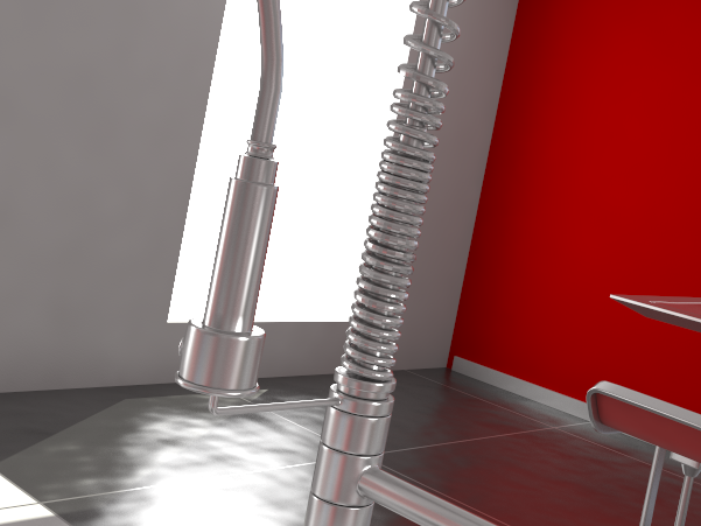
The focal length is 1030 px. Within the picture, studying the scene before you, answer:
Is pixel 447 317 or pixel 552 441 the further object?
pixel 447 317

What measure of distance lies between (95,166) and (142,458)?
1.32 metres

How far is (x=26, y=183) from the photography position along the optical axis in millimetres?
4345

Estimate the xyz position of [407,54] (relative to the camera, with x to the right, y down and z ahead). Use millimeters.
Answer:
(321, -1175, 5756)

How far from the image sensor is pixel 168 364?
16.6 feet

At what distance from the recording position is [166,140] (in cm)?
477

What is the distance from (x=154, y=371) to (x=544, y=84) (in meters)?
2.88

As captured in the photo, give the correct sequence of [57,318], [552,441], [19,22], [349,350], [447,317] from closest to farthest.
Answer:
[349,350]
[19,22]
[57,318]
[552,441]
[447,317]

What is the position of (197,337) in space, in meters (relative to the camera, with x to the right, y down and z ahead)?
(-0.08, 0.04, 0.55)

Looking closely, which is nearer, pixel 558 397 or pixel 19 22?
pixel 19 22

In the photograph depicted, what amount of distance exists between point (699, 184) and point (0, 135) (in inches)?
138

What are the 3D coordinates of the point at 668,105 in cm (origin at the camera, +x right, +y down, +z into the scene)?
(177, -87, 559)

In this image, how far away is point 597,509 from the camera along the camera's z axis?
171 inches

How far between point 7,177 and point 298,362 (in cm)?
198

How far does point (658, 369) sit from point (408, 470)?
6.18 feet

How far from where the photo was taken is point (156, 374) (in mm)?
5032

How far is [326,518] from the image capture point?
0.65 meters

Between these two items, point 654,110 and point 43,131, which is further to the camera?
point 654,110

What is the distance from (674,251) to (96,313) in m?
3.02

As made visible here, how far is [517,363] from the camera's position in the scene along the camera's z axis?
624 cm

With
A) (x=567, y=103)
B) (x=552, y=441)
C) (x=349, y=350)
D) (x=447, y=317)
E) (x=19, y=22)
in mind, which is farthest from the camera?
(x=447, y=317)

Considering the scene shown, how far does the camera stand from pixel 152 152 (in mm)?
4726

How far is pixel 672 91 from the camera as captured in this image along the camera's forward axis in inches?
220
